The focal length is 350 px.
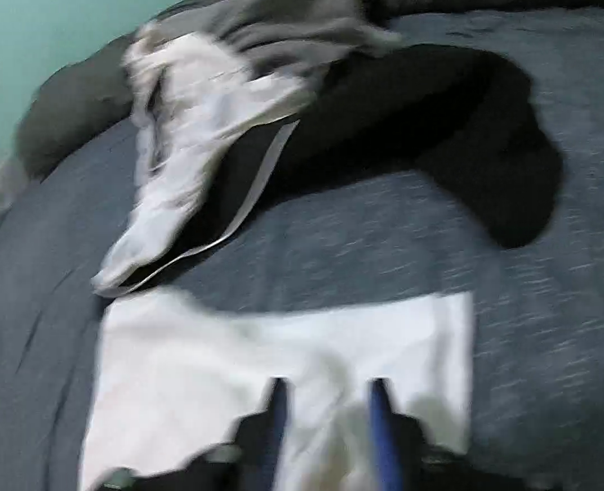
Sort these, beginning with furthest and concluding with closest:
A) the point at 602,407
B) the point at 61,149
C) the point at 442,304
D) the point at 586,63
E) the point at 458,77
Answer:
the point at 61,149 > the point at 586,63 > the point at 458,77 > the point at 442,304 > the point at 602,407

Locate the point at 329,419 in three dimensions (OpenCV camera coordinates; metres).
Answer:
(0.013, 0.090, 0.165)

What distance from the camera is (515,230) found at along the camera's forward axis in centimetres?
19.6

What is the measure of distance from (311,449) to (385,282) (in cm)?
10.9

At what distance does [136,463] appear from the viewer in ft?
0.628

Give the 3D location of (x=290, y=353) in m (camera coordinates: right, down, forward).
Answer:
(-0.007, 0.063, 0.197)

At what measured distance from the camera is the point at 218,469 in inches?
2.71

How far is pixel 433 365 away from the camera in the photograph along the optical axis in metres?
0.166

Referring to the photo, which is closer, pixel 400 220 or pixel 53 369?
pixel 400 220

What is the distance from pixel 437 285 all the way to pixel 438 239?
0.123 ft

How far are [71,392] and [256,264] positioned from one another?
237 millimetres

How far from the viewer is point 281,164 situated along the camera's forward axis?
306 mm

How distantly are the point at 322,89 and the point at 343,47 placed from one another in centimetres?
9.2

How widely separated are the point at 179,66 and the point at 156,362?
1.157 feet

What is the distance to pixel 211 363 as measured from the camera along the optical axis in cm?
21.6

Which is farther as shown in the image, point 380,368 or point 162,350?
point 162,350

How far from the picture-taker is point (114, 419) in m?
0.221

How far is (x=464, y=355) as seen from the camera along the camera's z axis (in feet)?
0.532

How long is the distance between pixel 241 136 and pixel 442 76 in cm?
18.6

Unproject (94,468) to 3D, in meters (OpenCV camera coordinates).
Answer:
(-0.174, 0.168, 0.201)

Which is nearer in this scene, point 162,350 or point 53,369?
point 162,350

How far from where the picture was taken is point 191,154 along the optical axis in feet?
1.084

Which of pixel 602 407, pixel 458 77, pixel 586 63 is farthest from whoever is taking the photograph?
pixel 586 63
